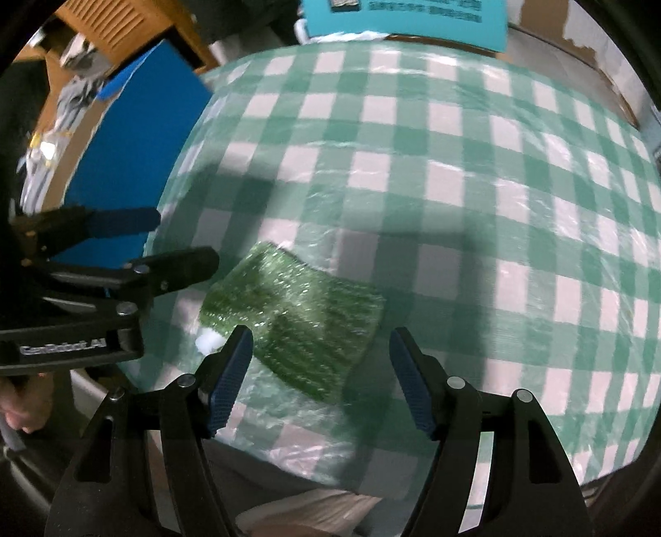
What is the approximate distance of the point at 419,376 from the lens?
0.256 feet

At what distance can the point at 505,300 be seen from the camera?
0.142 meters

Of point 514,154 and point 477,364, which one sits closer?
point 477,364

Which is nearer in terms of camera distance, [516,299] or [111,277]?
[111,277]

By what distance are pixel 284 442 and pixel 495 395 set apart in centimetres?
13.0

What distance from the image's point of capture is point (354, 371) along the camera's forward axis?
0.152 metres

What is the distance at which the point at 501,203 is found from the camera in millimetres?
156

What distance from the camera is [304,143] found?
0.205 meters

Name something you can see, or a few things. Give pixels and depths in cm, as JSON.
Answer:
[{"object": "cloth", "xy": [298, 326], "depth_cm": 16.7}]

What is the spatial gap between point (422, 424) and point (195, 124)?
34.9 cm

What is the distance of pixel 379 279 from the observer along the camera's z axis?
16.9 cm

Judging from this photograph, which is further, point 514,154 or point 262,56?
point 262,56

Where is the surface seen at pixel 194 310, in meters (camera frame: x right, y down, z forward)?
(-0.103, 0.035, 0.189)

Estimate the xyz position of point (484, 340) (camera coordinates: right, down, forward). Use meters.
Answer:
(0.109, 0.048, 0.139)

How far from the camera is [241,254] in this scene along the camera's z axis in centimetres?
19.4

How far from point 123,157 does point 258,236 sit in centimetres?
16.7

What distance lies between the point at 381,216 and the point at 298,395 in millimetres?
137

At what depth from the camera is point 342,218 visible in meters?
0.185
